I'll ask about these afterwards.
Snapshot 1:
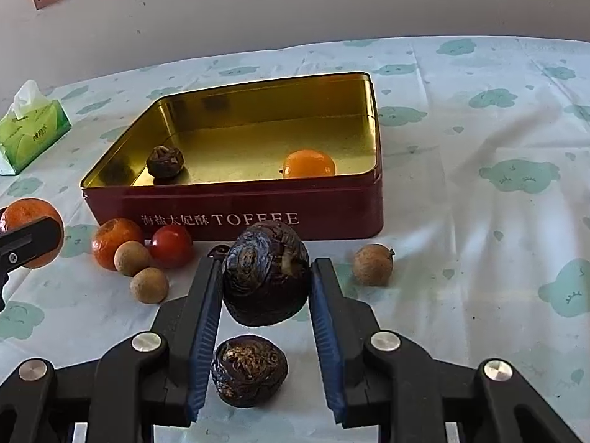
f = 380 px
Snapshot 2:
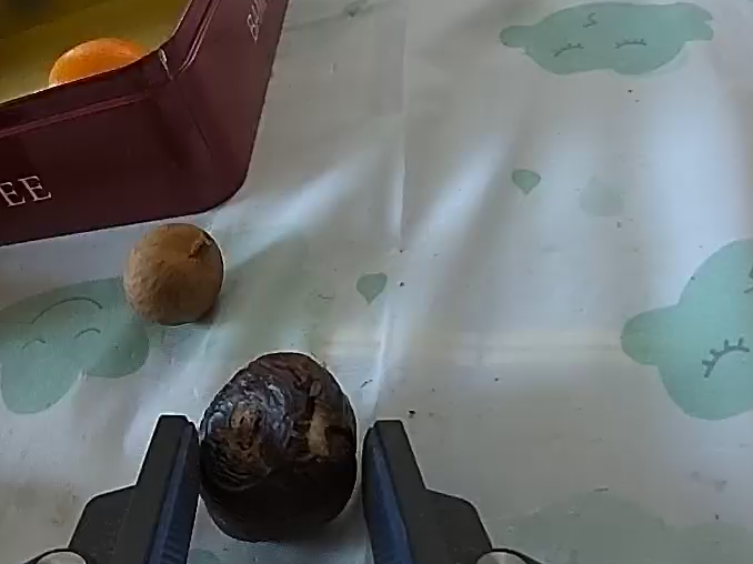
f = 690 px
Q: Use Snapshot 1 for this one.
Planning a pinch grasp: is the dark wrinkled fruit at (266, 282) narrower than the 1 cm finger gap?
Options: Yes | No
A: No
